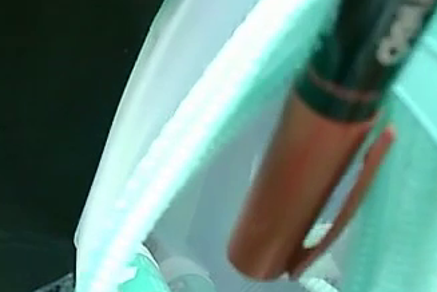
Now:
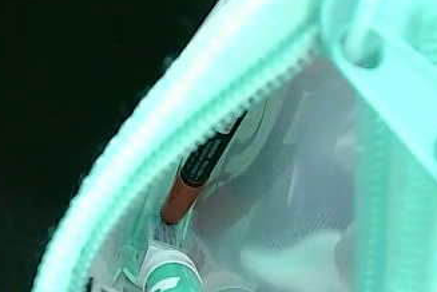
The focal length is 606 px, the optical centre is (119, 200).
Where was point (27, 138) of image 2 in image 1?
[32, 144]
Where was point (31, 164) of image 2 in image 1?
[36, 166]
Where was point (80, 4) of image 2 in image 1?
[77, 29]
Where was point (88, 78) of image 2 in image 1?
[85, 90]
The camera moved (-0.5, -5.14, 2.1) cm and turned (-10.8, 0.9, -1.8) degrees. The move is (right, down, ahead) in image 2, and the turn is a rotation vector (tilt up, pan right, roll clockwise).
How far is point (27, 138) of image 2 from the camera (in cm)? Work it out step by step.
In image 1: (32, 144)
Lens distortion: small
Corrected for the turn = (32, 144) rotated by (10.8, -0.9, 1.8) degrees = (23, 22)
Shift in y = 22 − 138 = -116 px
Pixels from centre = 22 − 200 = -178 px
Depth = (focal length × move down − pixels from centre × move ahead) / shift = (606 × (-5.14) − (-178) × 2.1) / (-116) = (-3114.84 − (-373.8)) / (-116) = -2741.04 / (-116) = 23.6 cm
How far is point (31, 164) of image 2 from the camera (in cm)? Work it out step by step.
In image 1: (36, 166)
Lens distortion: small
Corrected for the turn = (36, 166) rotated by (10.8, -0.9, 1.8) degrees = (27, 46)
Shift in y = 46 − 164 = -118 px
Pixels from centre = 46 − 200 = -154 px
Depth = (focal length × move down − pixels from centre × move ahead) / shift = (606 × (-5.14) − (-154) × 2.1) / (-118) = (-3114.84 − (-323.4)) / (-118) = -2791.44 / (-118) = 23.7 cm
